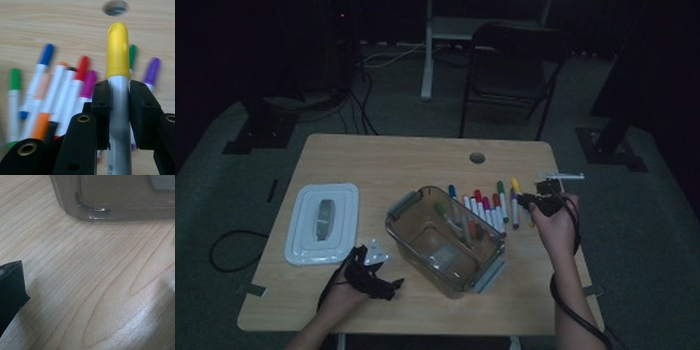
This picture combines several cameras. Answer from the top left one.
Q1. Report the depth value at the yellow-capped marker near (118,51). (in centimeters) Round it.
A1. About 12 cm.

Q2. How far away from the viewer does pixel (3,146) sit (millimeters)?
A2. About 234 mm.

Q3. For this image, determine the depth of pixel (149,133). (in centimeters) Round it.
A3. About 7 cm.

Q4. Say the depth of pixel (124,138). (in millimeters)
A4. About 87 mm.

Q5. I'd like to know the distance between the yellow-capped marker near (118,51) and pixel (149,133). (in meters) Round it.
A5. About 0.07 m.

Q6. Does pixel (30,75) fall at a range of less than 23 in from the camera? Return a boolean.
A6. True

